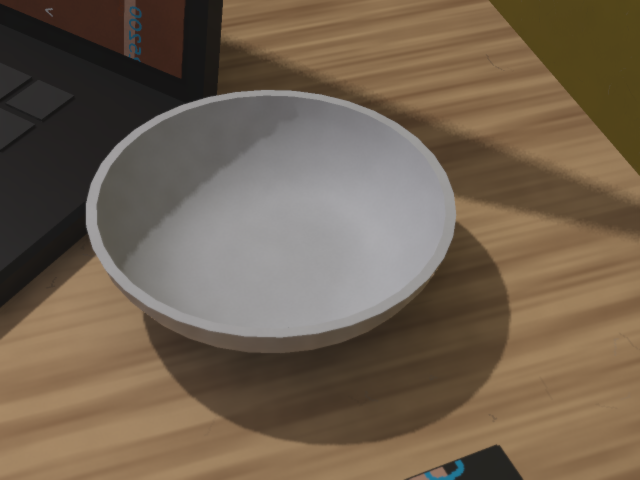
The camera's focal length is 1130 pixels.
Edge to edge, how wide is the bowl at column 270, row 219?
4.0 inches.
